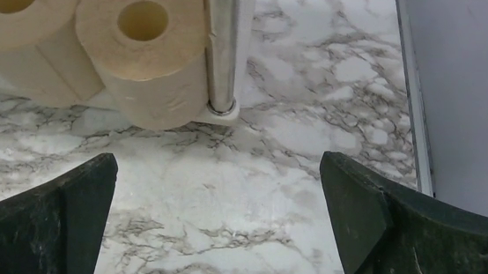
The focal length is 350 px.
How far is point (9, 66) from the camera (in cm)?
28.9
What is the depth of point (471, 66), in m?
0.396
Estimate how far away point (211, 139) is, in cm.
42.7
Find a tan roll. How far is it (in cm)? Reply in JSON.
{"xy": [139, 22], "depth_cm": 30.1}
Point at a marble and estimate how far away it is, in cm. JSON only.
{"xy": [219, 238], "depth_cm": 38.3}
